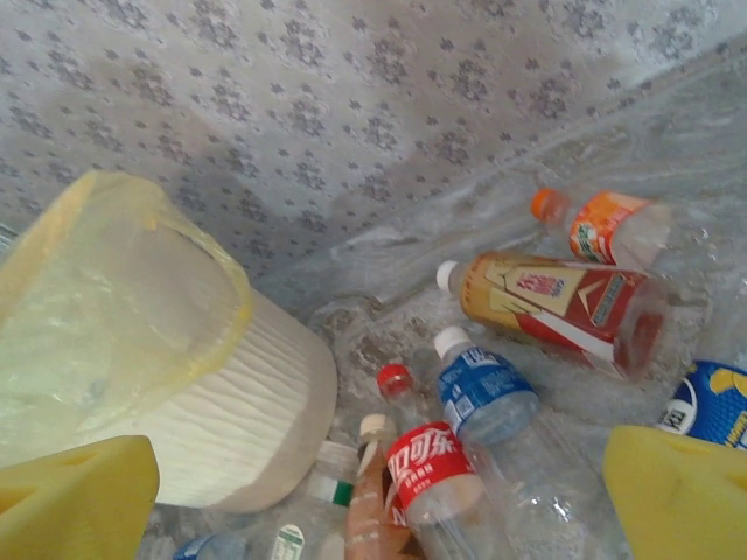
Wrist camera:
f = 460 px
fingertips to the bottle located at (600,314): 24.4 centimeters
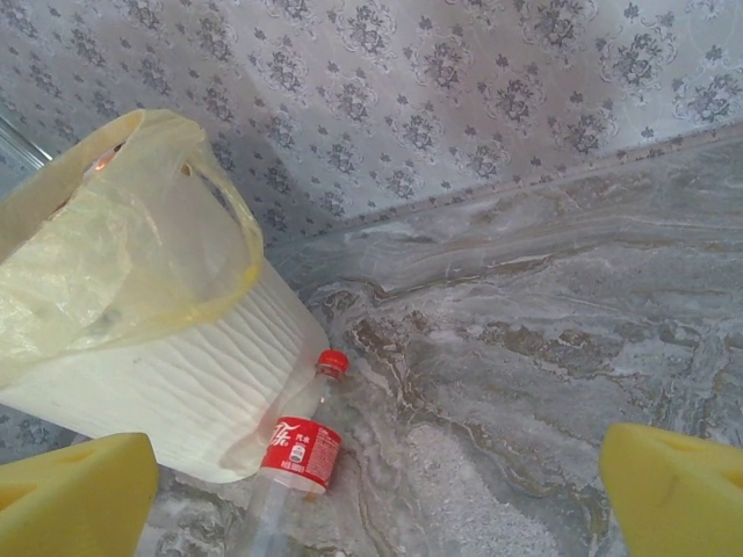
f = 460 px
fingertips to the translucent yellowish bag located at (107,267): 25.1 centimeters
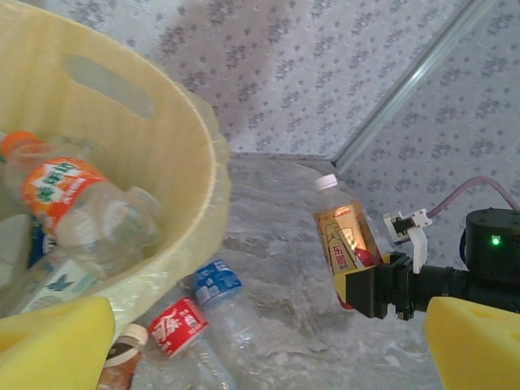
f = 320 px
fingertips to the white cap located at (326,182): 35.6 centimeters
